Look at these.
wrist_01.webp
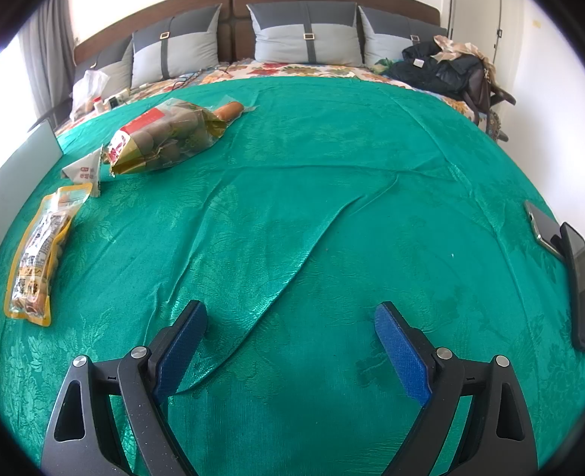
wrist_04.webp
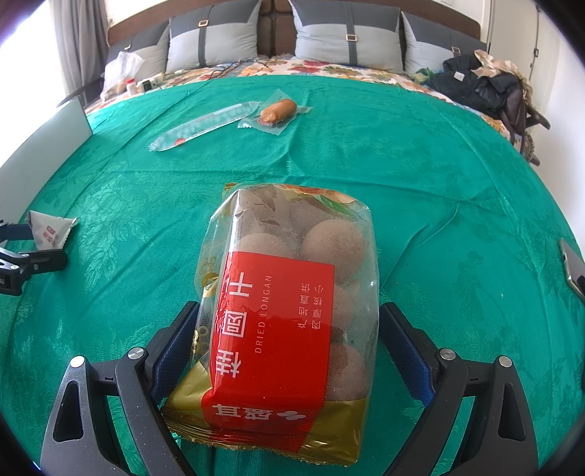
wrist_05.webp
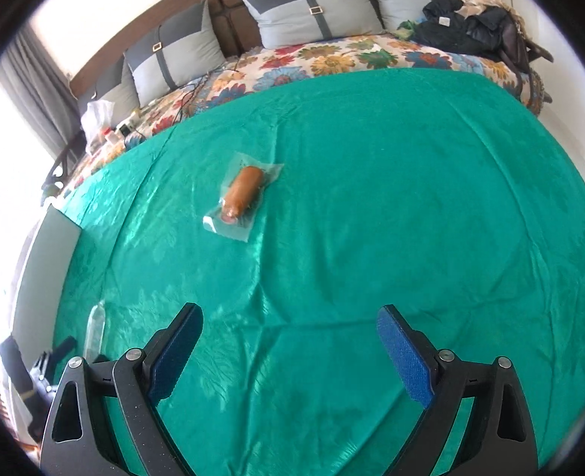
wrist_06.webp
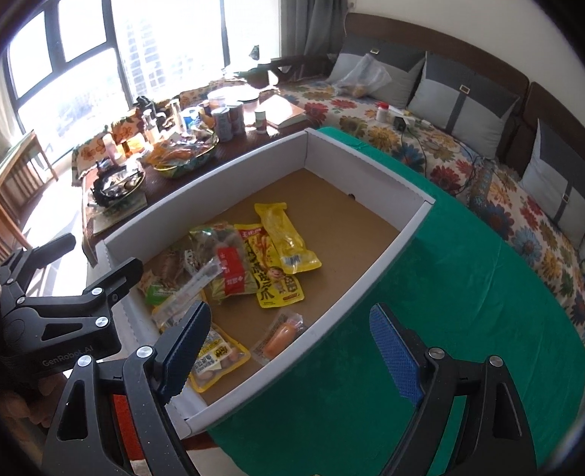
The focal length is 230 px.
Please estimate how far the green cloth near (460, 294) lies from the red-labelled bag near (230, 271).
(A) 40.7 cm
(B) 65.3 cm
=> (A) 40.7 cm
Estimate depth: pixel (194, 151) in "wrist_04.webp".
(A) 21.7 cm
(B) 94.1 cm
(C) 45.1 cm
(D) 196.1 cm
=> (A) 21.7 cm
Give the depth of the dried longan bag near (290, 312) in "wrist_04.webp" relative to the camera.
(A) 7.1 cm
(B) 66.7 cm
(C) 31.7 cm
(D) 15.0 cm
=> (A) 7.1 cm
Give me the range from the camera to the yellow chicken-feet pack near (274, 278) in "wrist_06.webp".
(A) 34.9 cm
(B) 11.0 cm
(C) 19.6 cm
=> (A) 34.9 cm
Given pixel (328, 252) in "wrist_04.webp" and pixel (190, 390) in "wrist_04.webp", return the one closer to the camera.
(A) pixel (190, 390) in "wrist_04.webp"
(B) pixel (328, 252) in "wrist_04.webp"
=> (A) pixel (190, 390) in "wrist_04.webp"
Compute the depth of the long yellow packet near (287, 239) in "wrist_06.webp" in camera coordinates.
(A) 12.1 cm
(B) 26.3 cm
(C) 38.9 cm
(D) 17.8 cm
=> (C) 38.9 cm
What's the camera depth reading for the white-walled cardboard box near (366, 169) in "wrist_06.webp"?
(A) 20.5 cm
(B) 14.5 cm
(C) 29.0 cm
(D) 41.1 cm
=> (D) 41.1 cm
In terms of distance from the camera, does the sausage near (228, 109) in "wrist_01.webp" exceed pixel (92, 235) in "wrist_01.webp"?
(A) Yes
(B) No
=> (A) Yes
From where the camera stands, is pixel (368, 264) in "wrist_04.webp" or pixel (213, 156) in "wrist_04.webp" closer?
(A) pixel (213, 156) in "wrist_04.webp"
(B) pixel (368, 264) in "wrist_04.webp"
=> (B) pixel (368, 264) in "wrist_04.webp"
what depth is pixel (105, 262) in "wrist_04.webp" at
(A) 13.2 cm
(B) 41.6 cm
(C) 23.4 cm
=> (A) 13.2 cm
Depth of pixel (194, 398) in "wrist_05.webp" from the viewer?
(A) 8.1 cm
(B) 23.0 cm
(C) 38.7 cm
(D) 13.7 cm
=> (D) 13.7 cm
